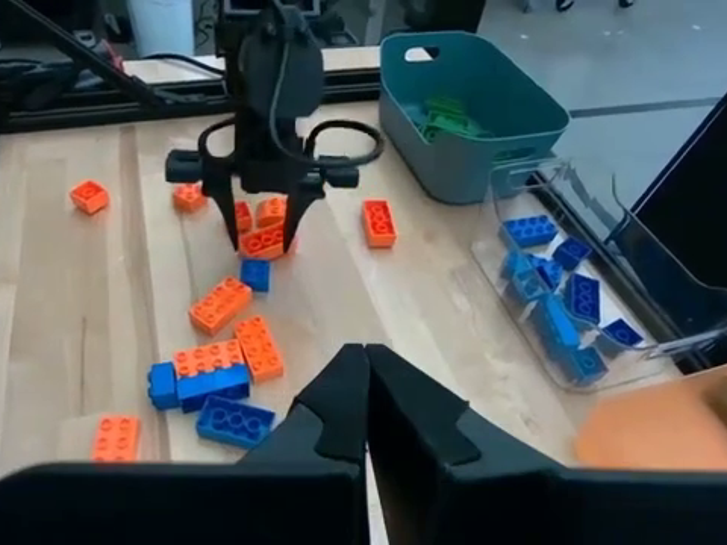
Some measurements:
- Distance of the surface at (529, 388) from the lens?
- 0.517 m
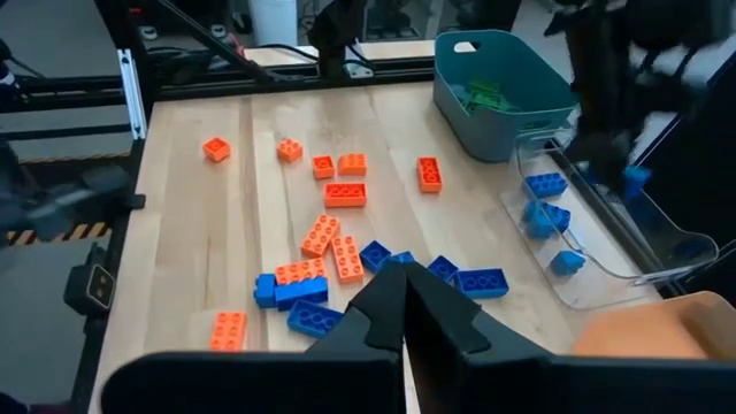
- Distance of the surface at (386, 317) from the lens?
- 0.070 m
